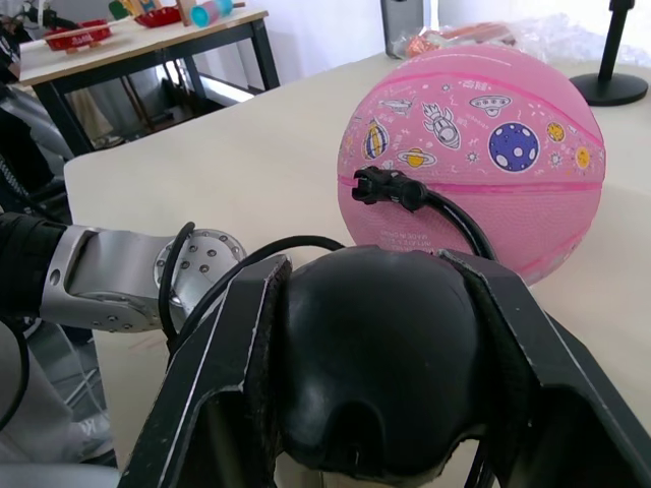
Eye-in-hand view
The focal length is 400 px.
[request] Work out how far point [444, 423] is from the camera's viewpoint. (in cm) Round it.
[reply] ~6cm
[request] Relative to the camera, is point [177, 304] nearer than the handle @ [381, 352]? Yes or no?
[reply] no
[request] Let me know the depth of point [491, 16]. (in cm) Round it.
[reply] ~85cm
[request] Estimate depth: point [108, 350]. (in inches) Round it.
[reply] ~13in
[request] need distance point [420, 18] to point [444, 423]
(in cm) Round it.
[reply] ~91cm
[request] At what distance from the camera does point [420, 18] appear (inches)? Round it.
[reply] ~32in
